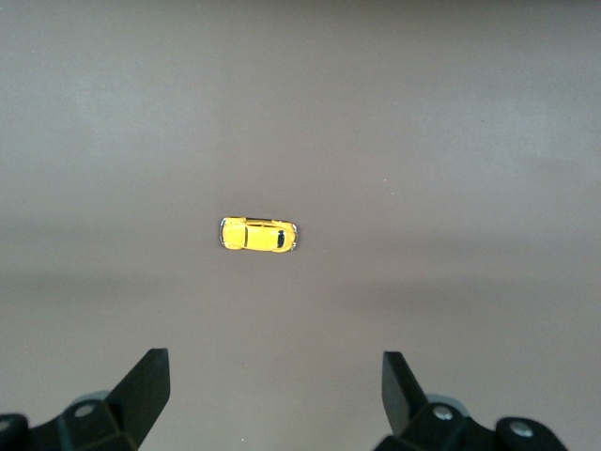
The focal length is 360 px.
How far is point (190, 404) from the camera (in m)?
0.595
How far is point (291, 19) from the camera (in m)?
0.498
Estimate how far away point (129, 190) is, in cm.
53.4
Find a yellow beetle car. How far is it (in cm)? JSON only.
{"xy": [272, 235], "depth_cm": 51.4}
